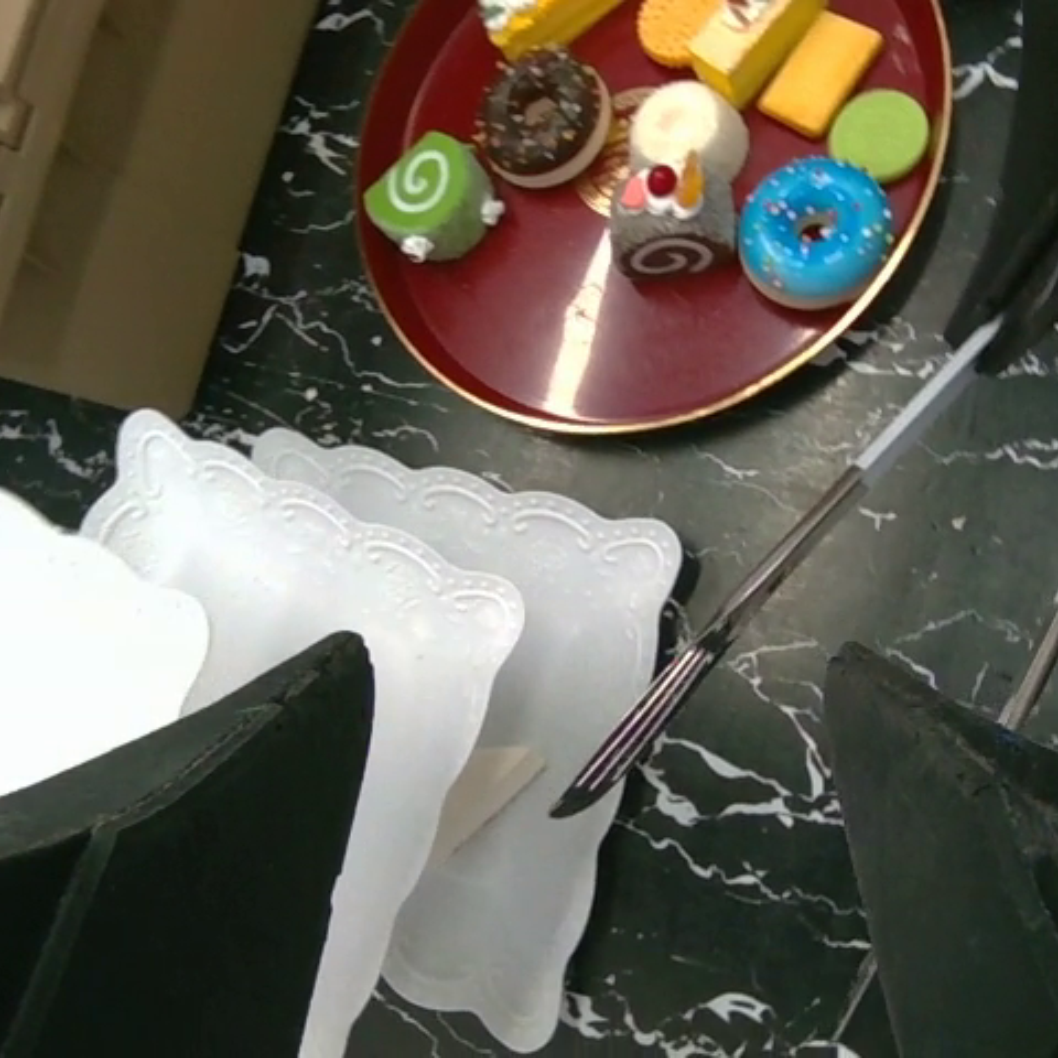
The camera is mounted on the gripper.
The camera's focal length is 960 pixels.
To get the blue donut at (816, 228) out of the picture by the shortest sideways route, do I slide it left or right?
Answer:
right
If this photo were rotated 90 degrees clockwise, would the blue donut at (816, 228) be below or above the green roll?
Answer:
below
